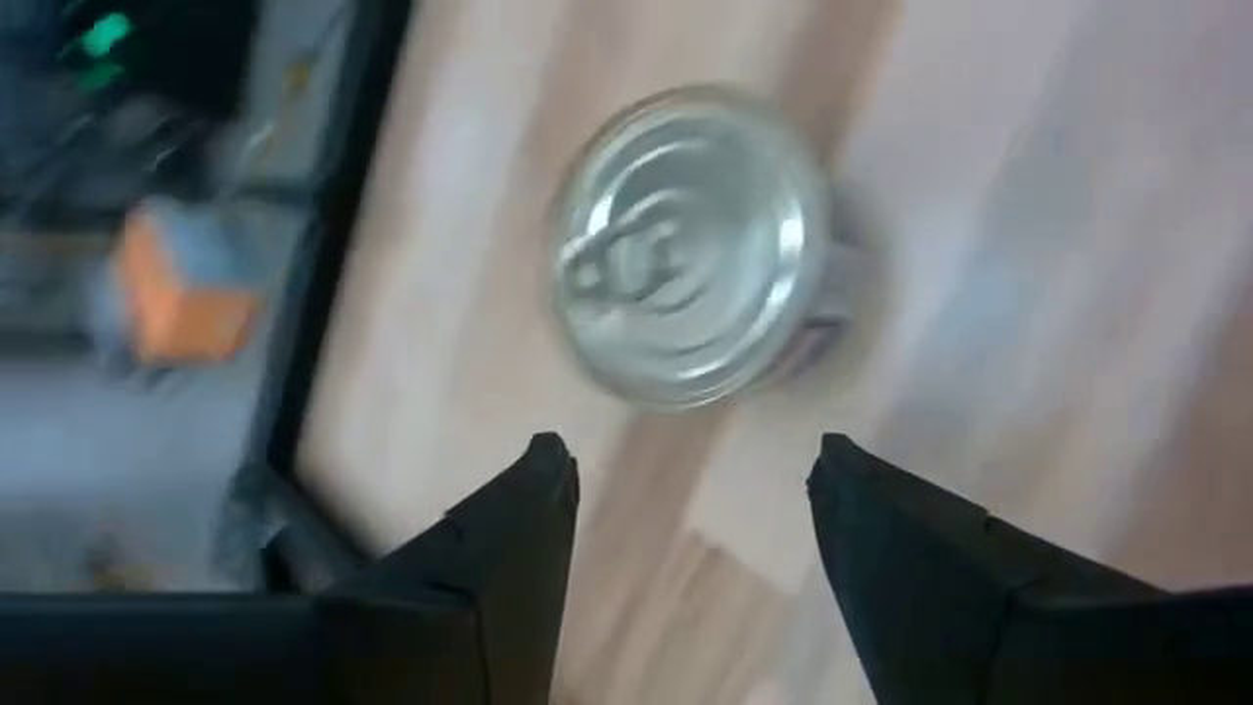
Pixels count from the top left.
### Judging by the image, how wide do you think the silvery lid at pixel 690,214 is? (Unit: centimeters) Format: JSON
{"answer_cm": 7.6}

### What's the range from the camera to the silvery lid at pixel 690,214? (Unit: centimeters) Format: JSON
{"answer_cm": 16.4}

